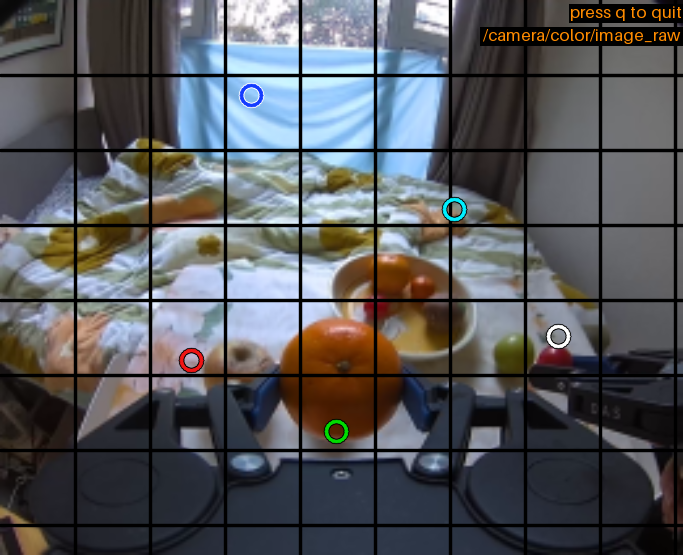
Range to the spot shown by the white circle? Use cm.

roughly 40.6 cm

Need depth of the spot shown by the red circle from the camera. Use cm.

roughly 32.6 cm

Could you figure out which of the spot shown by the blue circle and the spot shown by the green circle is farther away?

the spot shown by the blue circle

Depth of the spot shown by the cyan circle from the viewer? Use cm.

roughly 103.9 cm

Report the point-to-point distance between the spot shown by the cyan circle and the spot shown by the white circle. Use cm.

roughly 73.6 cm

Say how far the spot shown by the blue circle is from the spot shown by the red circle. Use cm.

roughly 142.4 cm

